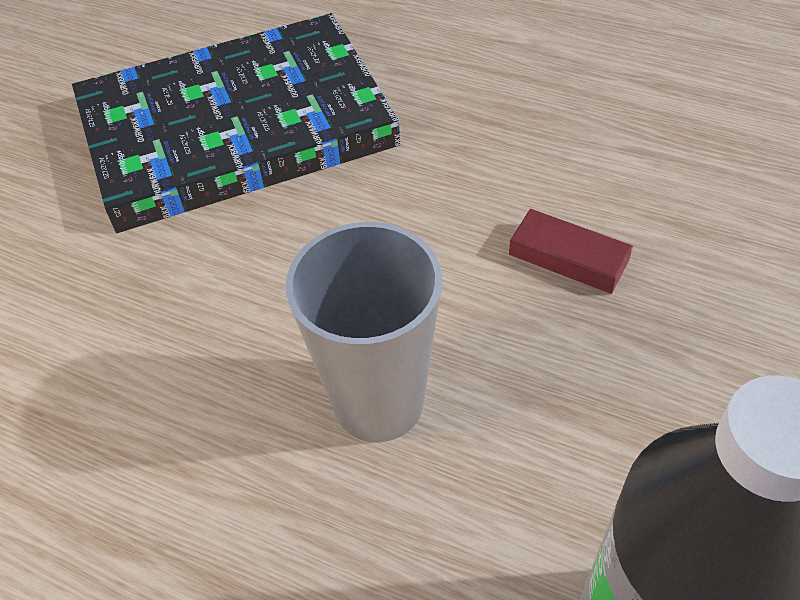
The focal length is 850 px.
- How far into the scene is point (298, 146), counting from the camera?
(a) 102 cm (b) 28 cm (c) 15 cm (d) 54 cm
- d
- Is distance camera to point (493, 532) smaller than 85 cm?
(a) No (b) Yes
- b
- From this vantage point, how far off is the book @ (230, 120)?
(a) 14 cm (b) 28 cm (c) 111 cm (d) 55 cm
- d
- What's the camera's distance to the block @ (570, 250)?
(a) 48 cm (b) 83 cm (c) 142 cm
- a
